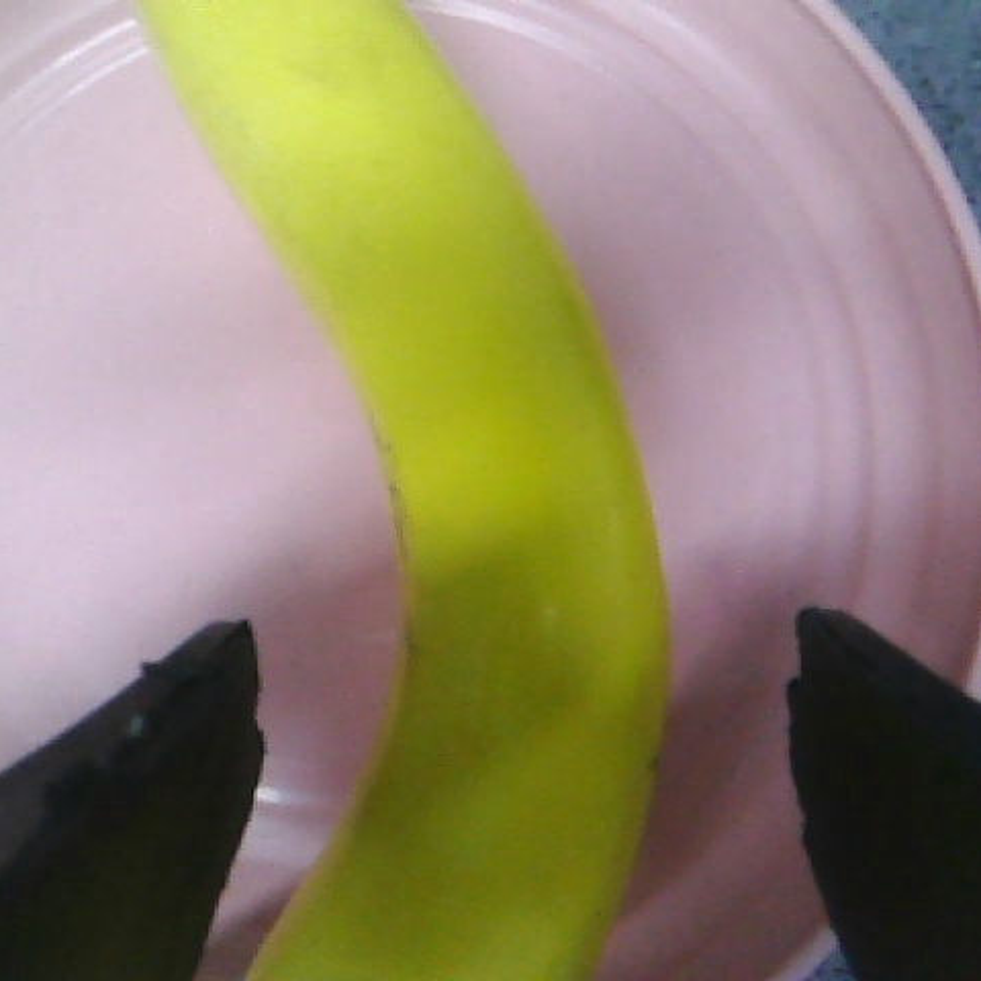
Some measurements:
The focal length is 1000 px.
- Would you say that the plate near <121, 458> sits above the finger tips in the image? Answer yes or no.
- Yes.
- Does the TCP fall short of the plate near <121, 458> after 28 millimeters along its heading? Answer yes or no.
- Yes.
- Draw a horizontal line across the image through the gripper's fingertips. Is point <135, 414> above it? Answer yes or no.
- Yes.
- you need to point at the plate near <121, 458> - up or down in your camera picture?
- Up.
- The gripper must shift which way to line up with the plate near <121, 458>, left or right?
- Left.
